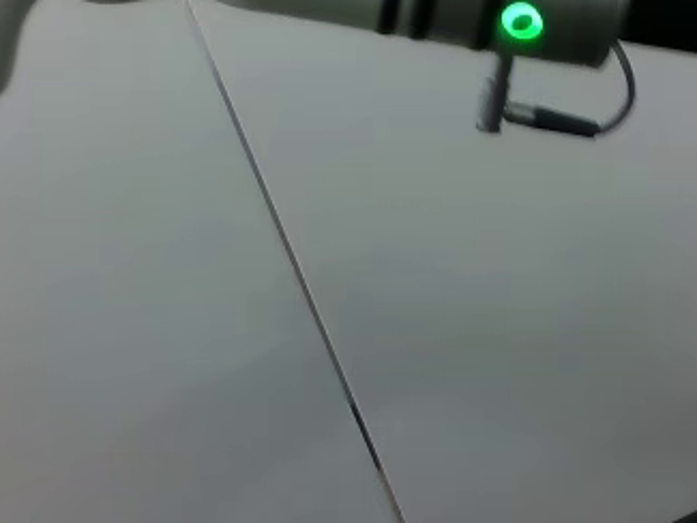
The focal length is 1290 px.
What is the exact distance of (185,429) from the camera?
2.520 feet

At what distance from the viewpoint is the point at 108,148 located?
76.3 centimetres

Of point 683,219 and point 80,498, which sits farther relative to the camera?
point 683,219

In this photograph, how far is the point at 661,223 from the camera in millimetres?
874

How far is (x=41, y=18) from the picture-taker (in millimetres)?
754

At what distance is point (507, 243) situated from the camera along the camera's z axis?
32.98 inches

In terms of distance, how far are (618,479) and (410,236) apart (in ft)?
0.700

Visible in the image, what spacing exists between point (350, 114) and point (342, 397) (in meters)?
0.176

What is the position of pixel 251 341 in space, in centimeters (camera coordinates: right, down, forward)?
(-5.8, 4.8, 78.3)

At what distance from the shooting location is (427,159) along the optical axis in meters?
0.824

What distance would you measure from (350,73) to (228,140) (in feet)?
0.296

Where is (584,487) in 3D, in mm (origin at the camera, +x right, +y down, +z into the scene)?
(153, 147, 845)

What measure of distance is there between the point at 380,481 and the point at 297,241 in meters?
0.157

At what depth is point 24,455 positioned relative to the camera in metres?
0.740

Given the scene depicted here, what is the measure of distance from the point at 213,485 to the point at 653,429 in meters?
0.297

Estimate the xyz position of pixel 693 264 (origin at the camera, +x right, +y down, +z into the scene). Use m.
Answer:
(0.235, 0.002, 0.879)

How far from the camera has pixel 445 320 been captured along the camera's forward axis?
0.822 meters

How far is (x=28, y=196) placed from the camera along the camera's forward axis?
74.9cm

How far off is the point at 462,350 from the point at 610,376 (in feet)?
0.351
